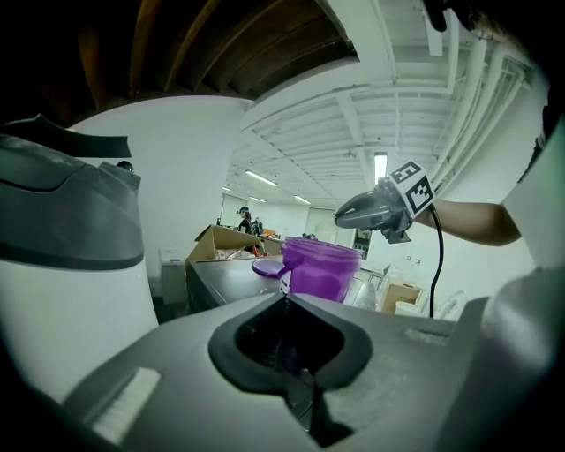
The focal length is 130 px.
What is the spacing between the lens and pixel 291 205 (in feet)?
17.88

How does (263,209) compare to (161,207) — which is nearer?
(161,207)

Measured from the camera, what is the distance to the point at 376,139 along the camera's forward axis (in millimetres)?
1581

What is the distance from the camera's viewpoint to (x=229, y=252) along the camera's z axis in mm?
1013

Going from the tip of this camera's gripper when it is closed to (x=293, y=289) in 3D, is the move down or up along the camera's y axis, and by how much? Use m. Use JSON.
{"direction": "down", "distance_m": 0.056}

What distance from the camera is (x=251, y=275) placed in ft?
1.42

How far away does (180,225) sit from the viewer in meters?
1.10

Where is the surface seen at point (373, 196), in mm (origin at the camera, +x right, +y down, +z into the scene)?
(189, -65, 245)

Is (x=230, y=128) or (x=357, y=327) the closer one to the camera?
(x=357, y=327)

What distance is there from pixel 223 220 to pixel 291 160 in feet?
10.78

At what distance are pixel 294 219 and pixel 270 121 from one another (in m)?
3.90

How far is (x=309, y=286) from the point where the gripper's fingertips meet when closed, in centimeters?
11.7

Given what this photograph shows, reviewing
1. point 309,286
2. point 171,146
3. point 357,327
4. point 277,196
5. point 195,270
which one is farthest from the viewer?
point 277,196

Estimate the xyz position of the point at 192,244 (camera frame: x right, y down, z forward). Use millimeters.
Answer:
(-963, 177, 1255)

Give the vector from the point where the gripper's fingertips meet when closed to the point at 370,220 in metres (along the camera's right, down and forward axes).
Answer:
(0.153, -0.067, 0.113)

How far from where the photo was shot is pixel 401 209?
18.4 centimetres

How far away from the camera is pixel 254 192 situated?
4.86 metres

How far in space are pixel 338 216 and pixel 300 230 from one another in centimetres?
513.8

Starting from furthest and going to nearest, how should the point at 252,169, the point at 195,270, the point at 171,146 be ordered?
the point at 252,169
the point at 171,146
the point at 195,270

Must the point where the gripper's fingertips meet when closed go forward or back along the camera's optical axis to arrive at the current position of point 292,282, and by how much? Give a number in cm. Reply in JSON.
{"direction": "forward", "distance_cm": 11.6}

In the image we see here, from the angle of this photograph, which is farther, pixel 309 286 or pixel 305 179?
pixel 305 179

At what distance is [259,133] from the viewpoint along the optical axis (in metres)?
2.13

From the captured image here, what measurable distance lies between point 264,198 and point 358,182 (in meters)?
3.30

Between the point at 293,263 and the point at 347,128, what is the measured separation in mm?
2224

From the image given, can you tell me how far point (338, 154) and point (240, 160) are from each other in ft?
8.17

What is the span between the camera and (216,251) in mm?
946

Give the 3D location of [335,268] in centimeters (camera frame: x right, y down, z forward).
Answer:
(8.5, 6.7, 20.4)
